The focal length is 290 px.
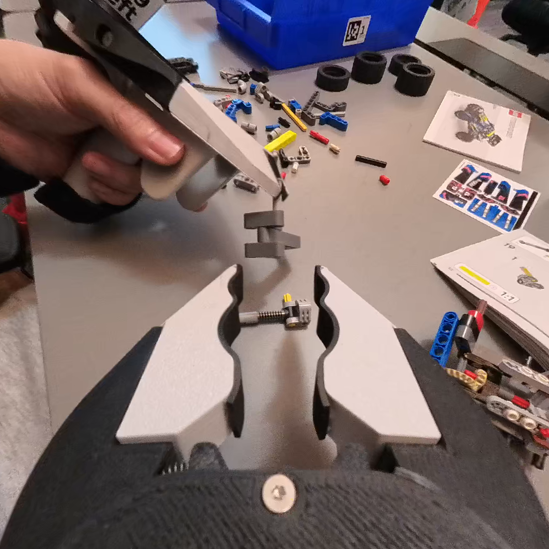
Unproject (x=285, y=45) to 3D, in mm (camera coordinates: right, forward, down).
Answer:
(14, 387, -290)

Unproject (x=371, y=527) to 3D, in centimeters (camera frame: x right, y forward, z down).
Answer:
(1.5, 4.3, 4.0)

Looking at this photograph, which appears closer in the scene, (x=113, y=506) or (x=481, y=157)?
(x=113, y=506)

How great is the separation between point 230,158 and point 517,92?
1.625 ft

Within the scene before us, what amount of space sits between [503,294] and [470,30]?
2.044ft

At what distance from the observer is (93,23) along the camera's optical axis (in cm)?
13.5

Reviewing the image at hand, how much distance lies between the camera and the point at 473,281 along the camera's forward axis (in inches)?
8.20

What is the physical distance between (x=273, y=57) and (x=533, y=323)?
0.41 meters

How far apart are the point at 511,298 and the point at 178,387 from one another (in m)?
0.22

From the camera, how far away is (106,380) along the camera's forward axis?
73mm

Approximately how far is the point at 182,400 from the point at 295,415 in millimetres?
106

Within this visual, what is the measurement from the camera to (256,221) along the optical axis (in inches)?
6.20

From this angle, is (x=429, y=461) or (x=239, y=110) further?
(x=239, y=110)

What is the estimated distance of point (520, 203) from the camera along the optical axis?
0.909 feet

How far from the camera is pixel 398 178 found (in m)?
0.29

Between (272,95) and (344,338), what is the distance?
355mm

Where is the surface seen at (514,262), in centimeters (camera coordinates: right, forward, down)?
(18.5, 22.0, -0.8)

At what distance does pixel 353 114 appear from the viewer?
1.169 feet

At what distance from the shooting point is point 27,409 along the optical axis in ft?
0.67

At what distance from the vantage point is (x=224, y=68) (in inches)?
15.82

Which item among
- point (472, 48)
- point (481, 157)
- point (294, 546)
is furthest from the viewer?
point (472, 48)

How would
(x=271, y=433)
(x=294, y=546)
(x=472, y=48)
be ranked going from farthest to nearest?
(x=472, y=48), (x=271, y=433), (x=294, y=546)

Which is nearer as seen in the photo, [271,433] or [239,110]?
[271,433]
